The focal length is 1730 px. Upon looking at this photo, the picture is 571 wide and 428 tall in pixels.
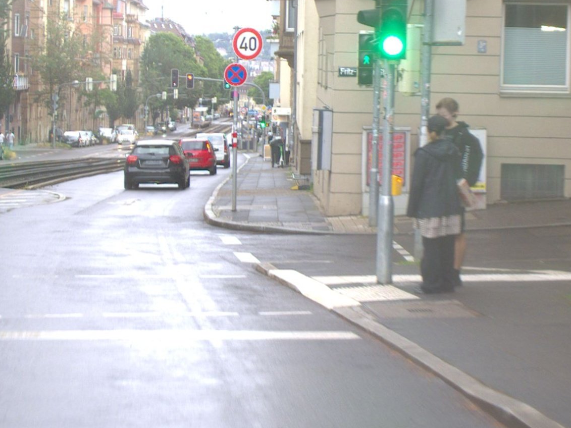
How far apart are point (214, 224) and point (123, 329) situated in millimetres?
14622

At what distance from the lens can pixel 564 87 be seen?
29.3 metres

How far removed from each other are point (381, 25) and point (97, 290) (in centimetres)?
1324

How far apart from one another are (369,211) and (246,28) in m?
4.10

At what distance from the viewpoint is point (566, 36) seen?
2939cm

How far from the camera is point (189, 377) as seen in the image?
36.2 feet

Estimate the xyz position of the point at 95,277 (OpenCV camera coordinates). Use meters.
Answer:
(-2.00, 0.66, 18.10)

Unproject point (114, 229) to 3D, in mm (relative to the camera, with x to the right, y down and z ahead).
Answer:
(-2622, 239, 26478)

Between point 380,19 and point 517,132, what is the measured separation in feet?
9.78

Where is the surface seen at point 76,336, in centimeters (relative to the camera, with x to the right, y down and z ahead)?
(-157, 92, 1299)

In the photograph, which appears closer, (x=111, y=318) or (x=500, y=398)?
(x=500, y=398)

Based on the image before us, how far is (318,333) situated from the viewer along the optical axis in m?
13.7

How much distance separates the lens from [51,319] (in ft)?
47.2

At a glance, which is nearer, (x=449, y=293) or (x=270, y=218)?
(x=449, y=293)

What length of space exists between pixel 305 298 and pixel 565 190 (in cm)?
1370

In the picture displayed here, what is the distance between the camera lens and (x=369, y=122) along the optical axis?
29.2 m

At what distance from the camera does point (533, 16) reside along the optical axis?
3505 centimetres

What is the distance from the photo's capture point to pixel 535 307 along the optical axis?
15.1m

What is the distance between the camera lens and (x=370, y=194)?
2930cm

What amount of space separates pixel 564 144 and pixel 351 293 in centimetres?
1338

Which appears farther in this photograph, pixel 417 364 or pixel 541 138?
pixel 541 138

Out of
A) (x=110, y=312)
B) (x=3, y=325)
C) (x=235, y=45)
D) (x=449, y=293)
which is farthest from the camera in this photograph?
(x=235, y=45)

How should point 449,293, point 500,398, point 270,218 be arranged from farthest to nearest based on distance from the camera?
point 270,218, point 449,293, point 500,398
